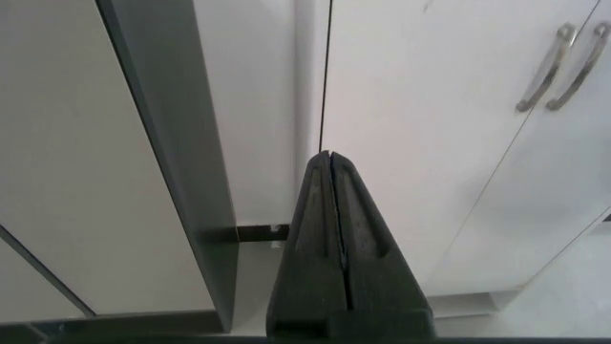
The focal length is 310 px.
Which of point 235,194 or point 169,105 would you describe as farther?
point 235,194

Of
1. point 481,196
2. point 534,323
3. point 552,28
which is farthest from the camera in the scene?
point 534,323

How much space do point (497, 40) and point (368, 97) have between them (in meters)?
0.139

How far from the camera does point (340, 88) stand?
33.8cm

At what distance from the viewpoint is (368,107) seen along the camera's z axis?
35.5cm

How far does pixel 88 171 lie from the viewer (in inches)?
15.21

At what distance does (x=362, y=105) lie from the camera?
1.159ft

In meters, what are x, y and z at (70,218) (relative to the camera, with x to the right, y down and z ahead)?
(-0.331, 0.060, 0.437)

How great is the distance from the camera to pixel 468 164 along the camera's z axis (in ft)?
1.389

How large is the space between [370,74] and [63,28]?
0.295m

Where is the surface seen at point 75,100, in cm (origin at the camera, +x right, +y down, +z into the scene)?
(-24.1, -7.9, 32.6)

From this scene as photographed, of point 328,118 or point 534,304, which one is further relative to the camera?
point 534,304

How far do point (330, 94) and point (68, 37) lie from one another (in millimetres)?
257

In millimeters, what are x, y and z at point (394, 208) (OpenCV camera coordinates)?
(137, 50, 471)

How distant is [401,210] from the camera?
476 millimetres

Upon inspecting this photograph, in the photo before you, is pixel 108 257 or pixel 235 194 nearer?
pixel 108 257

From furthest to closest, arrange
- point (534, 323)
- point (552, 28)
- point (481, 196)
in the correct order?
point (534, 323), point (481, 196), point (552, 28)

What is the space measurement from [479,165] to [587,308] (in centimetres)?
53.6

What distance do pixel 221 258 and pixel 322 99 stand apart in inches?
16.72

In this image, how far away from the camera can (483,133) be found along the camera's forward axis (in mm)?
390

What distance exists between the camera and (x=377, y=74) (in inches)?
12.95

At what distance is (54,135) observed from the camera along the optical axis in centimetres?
35.0

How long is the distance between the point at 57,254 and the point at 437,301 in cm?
73.9
